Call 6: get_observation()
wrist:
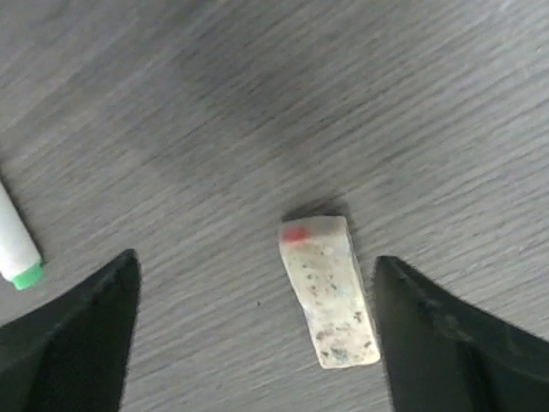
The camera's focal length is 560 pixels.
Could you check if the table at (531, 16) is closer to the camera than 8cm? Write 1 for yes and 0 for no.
0
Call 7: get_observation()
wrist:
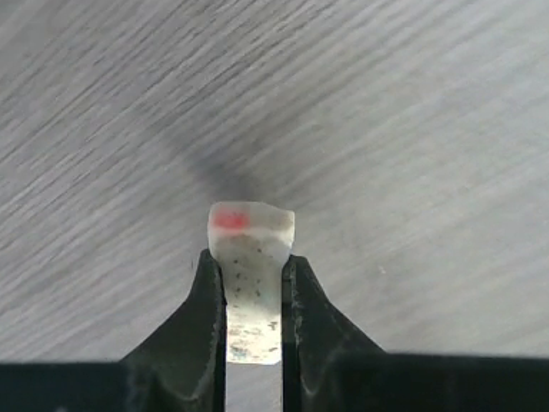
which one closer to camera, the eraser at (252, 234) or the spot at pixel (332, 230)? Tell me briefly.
Looks like the eraser at (252, 234).
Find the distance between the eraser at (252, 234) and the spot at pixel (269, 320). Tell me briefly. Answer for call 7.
~2.4cm
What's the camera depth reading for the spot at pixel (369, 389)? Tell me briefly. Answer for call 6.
It's about 21.1cm away.
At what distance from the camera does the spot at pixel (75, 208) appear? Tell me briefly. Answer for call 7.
Looks like 16.1cm.
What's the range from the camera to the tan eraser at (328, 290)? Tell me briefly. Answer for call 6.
Close to 17.2cm.
